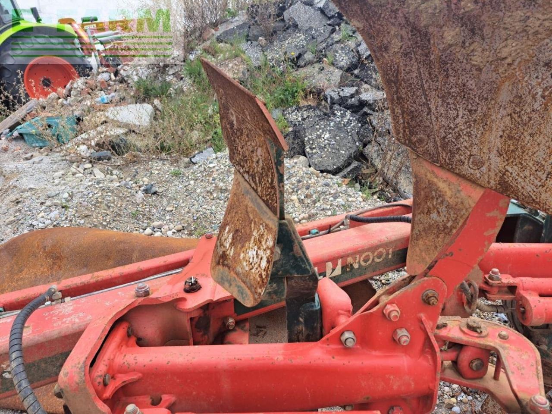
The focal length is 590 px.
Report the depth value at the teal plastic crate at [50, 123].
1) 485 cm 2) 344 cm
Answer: 1
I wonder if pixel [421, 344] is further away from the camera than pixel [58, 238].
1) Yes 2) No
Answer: 2
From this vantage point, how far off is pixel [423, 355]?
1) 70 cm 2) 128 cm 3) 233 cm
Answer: 3
